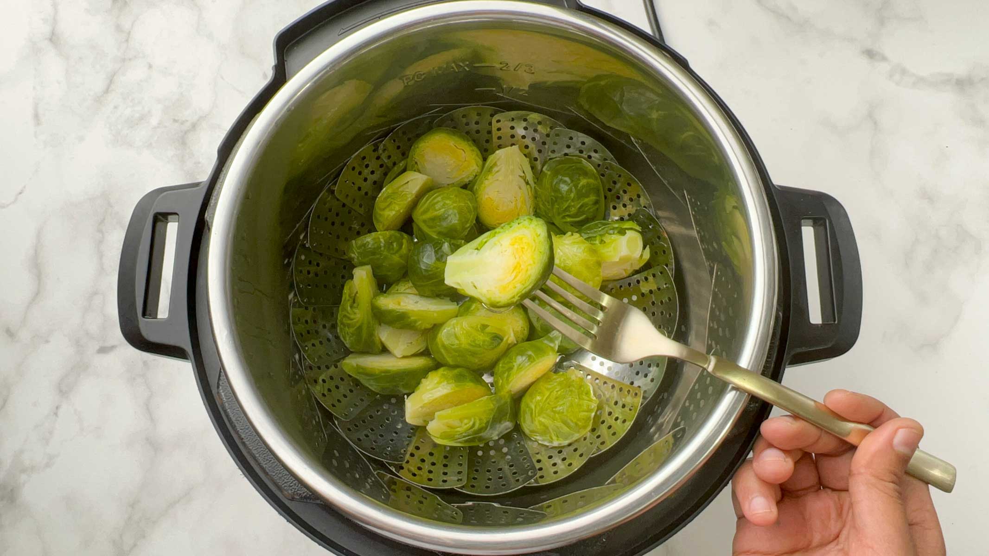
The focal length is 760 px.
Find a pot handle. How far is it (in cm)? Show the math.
Pixel: (829, 276)
Opposite edges: (815, 192), (829, 357)
Size in pixels = sqrt((829 - 815)^2 + (357 - 192)^2) = 166 px
True size: about 6.9 cm
Depth = focal length * true size / size in pixels = 760 * 6.9 / 166 = 31.6 cm
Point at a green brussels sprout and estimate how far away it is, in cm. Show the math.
Pixel: (503, 263)
Opposite edges: (453, 287), (551, 240)
Size in pixels = sqrt((551 - 453)^2 + (287 - 240)^2) = 109 px
True size: about 4.7 cm
Depth = focal length * true size / size in pixels = 760 * 4.7 / 109 = 32.8 cm
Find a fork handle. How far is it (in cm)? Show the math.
Pixel: (826, 419)
Opposite edges: (709, 362), (954, 480)
Size in pixels = sqrt((954 - 709)^2 + (480 - 362)^2) = 272 px
True size: about 10.2 cm
Depth = focal length * true size / size in pixels = 760 * 10.2 / 272 = 28.5 cm
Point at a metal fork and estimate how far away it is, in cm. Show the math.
Pixel: (644, 342)
Opposite edges: (534, 294), (955, 475)
Size in pixels = sqrt((955 - 534)^2 + (475 - 294)^2) = 458 px
True size: about 19.2 cm
Depth = focal length * true size / size in pixels = 760 * 19.2 / 458 = 31.9 cm
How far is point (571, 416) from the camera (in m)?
0.347
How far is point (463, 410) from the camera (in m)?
0.339
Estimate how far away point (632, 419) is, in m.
0.358
